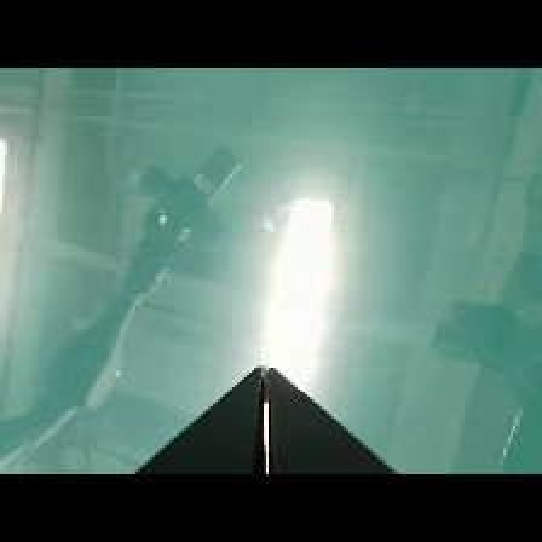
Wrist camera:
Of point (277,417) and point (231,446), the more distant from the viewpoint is point (277,417).
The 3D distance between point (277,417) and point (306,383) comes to 24 cm.
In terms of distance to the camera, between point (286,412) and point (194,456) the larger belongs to point (286,412).
